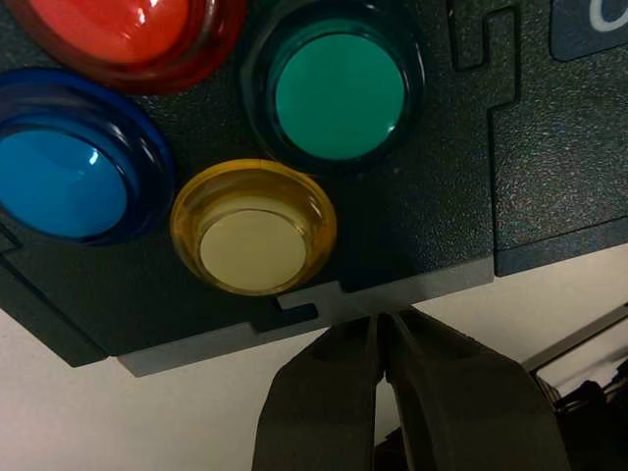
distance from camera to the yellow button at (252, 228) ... 81 mm
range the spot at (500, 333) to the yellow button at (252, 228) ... 231 mm
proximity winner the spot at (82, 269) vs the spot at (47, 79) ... the spot at (47, 79)
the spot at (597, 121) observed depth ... 79 mm
